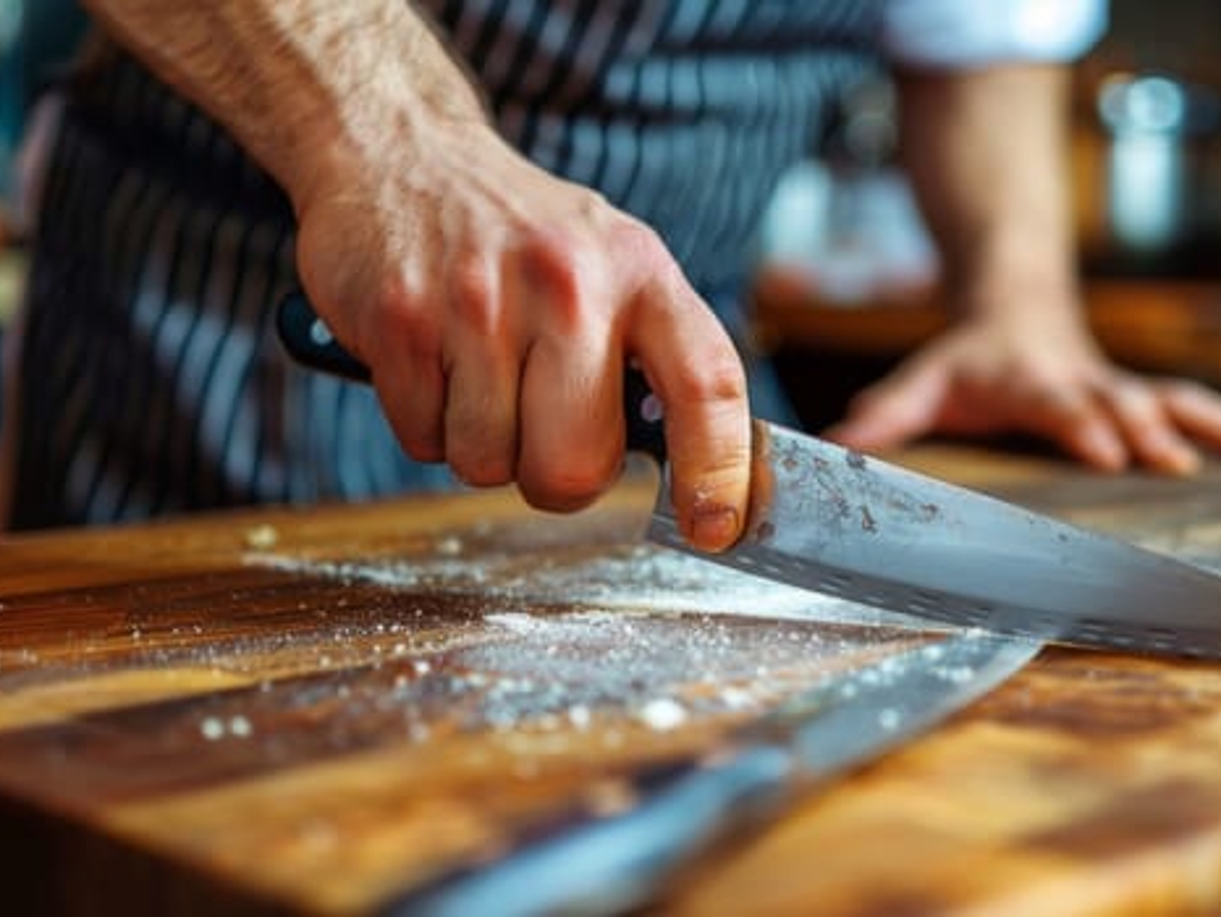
Looking through the camera, the black knife handle seen at (355, 370) is about 83 centimeters away.
